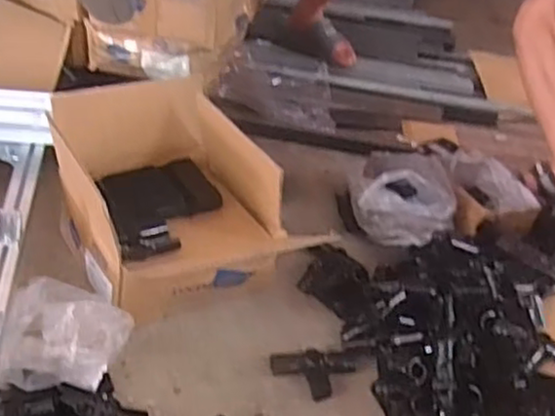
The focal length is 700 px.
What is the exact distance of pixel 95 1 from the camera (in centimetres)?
112.8

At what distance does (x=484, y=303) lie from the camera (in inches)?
43.97

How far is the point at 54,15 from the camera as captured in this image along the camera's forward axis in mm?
1478

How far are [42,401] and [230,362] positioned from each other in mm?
300

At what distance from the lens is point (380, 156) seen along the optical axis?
1.55 meters

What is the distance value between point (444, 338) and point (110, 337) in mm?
492

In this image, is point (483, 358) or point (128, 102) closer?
point (483, 358)

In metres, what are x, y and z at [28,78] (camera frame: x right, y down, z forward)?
(-0.540, -0.282, 1.476)

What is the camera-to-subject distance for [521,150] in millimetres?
1813

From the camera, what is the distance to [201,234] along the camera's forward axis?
1200 mm

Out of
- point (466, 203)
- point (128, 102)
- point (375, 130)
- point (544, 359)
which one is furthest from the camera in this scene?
point (375, 130)

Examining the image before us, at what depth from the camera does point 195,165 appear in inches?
53.44

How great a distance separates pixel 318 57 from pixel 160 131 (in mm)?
717

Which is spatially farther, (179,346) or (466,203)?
(466,203)

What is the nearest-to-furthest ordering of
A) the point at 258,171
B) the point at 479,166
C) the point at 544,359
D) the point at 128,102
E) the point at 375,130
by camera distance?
the point at 544,359 → the point at 258,171 → the point at 128,102 → the point at 479,166 → the point at 375,130

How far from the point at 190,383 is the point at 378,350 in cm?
30.5

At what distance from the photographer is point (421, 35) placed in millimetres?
2243

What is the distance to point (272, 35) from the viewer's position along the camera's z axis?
2059 mm

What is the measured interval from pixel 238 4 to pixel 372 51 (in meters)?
0.68

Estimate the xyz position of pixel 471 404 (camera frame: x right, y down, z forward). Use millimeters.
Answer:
(275, 282, 1018)

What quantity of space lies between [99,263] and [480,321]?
1.963ft

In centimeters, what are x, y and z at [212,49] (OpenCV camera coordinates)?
(-13.7, -32.5, 144.0)

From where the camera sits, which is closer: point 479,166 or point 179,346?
point 179,346
